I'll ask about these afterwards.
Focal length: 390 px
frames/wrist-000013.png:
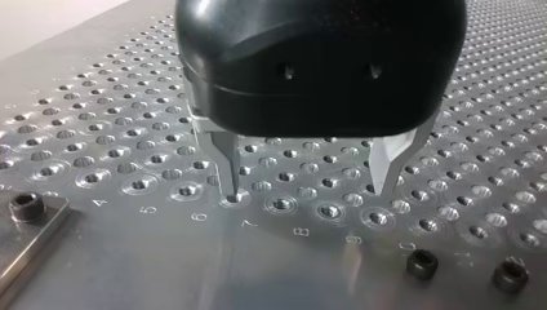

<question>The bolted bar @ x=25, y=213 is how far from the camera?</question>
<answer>136 millimetres</answer>
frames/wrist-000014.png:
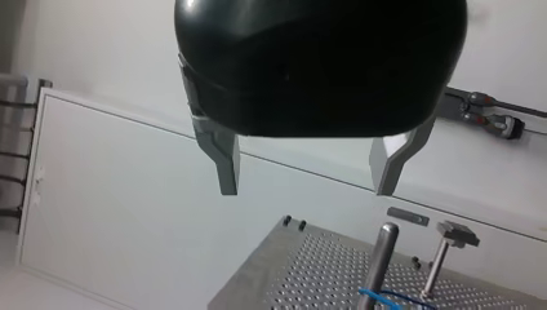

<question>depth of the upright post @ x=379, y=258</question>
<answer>252 millimetres</answer>
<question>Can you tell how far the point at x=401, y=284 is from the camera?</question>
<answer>581 millimetres</answer>
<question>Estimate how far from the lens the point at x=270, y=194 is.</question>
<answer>1246 millimetres</answer>
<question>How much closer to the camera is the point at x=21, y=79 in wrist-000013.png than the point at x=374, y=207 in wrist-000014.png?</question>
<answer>937 millimetres</answer>
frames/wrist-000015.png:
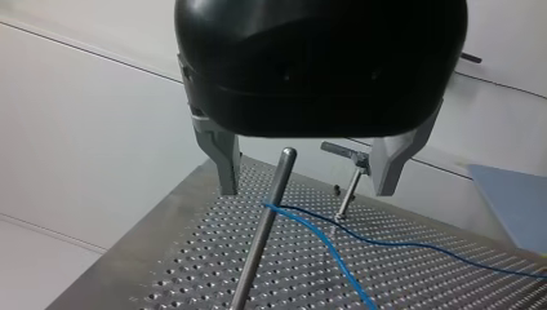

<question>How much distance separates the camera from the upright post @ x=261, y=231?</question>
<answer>310 millimetres</answer>
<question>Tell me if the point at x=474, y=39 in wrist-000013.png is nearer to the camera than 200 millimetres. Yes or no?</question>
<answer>no</answer>
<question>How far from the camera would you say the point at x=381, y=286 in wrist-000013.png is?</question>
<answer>132 millimetres</answer>
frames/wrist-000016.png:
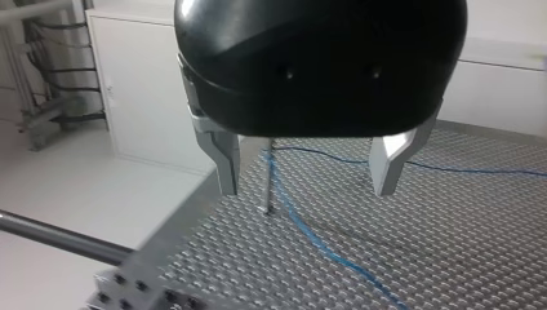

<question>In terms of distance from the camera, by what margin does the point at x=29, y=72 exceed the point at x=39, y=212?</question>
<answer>333 millimetres</answer>
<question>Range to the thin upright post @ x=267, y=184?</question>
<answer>579 millimetres</answer>
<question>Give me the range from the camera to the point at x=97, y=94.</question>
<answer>2116 millimetres</answer>
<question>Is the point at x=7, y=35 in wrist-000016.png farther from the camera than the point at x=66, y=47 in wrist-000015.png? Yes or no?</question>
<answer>yes</answer>
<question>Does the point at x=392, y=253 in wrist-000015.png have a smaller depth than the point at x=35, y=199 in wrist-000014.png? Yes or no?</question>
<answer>yes</answer>
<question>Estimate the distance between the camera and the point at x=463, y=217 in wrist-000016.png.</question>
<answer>619 millimetres</answer>
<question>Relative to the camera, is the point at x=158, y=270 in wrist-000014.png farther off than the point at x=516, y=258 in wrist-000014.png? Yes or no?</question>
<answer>yes</answer>
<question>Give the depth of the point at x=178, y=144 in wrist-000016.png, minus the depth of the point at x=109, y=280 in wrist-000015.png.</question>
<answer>1499 millimetres</answer>
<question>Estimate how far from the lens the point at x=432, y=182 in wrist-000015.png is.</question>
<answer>1230 millimetres</answer>
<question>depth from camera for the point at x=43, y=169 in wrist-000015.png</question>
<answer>1355 millimetres</answer>
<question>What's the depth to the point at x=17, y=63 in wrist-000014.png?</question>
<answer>1668 millimetres</answer>
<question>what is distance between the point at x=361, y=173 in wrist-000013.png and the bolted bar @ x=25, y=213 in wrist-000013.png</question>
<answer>138 millimetres</answer>
